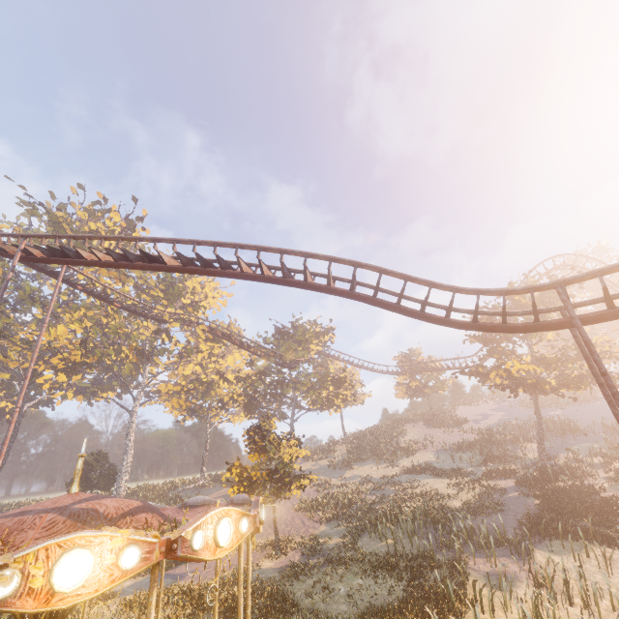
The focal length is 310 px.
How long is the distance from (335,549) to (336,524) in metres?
4.54

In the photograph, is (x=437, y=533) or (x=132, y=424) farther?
(x=132, y=424)

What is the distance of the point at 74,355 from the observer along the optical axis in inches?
1369

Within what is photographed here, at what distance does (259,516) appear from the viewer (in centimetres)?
611

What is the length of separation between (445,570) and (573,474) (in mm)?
16126

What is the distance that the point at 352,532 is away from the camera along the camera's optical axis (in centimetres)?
1947

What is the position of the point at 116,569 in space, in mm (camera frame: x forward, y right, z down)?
(3693, -2303, 3099)

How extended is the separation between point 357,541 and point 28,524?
58.9ft

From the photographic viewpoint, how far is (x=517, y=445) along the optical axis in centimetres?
3225

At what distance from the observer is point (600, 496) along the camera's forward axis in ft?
60.2

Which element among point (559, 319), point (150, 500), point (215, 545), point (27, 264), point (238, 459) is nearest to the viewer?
point (215, 545)

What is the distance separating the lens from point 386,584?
1334cm

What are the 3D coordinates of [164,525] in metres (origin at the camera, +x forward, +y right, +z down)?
(6.11, -2.85, 4.27)

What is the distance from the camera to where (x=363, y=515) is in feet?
71.7

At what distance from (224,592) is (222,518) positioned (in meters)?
11.8

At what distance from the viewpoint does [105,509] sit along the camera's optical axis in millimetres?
5777

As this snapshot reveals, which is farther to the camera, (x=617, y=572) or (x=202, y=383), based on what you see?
(x=202, y=383)

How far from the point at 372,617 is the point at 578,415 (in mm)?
42332

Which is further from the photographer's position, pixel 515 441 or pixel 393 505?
pixel 515 441

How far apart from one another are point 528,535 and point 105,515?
59.1ft

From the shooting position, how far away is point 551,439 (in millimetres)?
32375

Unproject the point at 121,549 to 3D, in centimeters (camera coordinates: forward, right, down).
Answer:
(379, -230, 294)

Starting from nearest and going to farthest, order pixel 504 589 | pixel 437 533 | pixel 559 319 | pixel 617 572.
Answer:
1. pixel 559 319
2. pixel 504 589
3. pixel 617 572
4. pixel 437 533
